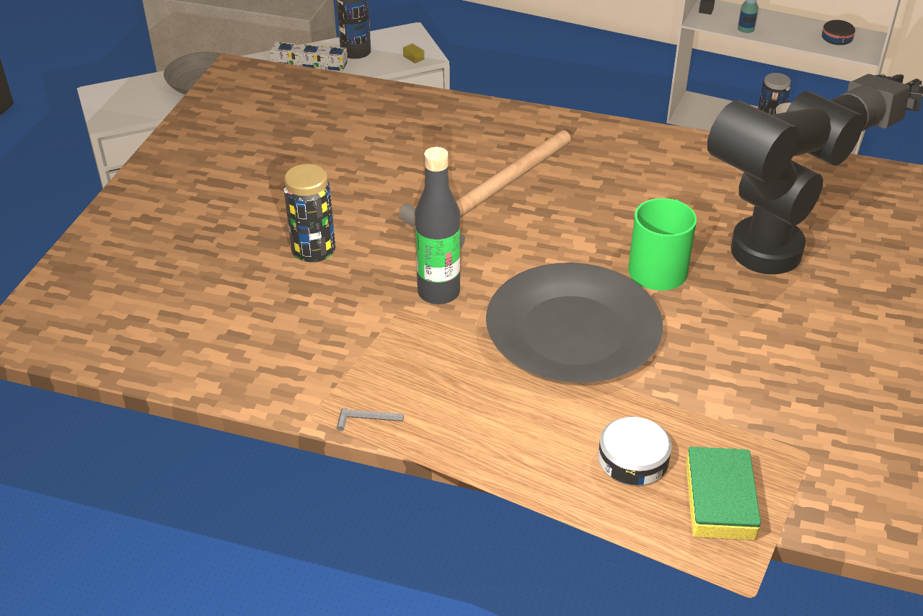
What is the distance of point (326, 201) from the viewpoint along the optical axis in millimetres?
1637

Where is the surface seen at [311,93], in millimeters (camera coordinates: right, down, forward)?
(-258, -370, 2033)

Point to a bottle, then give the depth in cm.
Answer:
(438,233), 154.6 cm

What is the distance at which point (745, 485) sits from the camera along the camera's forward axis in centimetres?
135.4

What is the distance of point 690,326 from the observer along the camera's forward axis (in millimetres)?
1597

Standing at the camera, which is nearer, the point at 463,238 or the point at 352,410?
the point at 352,410

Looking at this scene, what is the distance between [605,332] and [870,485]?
1.276ft

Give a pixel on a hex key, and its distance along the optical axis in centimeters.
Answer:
[365, 415], 146.7 centimeters

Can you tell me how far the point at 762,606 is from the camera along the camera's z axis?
227.8 centimetres

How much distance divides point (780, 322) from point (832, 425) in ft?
0.62

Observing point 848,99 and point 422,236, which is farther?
point 848,99

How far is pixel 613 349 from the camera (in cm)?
155.7

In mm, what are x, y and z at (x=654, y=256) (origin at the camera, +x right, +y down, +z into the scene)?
(264, -71, 1613)

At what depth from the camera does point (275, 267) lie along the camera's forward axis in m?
1.69

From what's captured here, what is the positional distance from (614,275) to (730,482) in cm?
39.0

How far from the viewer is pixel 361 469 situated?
253.3cm

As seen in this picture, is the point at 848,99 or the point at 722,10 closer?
the point at 848,99

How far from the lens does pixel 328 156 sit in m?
1.89

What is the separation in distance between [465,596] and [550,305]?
2.911ft
